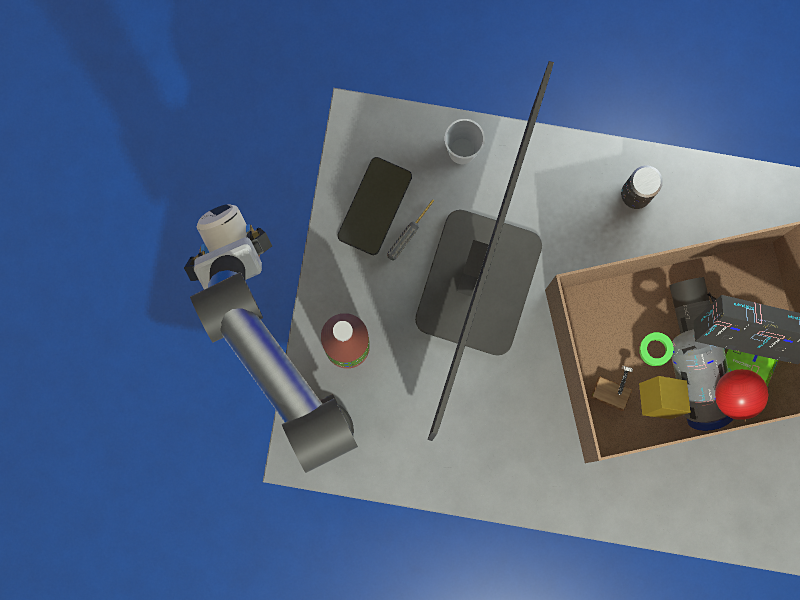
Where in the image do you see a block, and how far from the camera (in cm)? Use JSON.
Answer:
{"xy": [609, 394], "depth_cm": 317.2}

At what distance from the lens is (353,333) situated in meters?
2.965

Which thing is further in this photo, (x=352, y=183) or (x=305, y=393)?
(x=352, y=183)

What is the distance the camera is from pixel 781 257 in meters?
3.191

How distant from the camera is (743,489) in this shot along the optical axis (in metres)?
3.191

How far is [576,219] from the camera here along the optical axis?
10.619 ft

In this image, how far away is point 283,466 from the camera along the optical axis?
319.1 centimetres

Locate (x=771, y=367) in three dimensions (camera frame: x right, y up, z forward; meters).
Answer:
(0.610, -0.111, 3.125)

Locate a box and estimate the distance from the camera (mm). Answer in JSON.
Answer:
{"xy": [750, 329], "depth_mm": 2954}

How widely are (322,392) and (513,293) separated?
1.191 feet

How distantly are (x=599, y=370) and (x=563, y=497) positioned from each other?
222 millimetres

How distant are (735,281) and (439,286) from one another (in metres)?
0.502

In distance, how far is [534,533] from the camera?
3858 mm

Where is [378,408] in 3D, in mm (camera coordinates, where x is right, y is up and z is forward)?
(-36, -183, 3202)

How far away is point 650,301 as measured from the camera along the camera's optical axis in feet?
10.563

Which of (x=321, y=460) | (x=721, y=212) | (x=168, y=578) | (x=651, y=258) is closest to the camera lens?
(x=321, y=460)

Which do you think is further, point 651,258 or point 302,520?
point 302,520

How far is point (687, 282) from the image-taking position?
10.378 ft

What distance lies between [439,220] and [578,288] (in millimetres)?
263
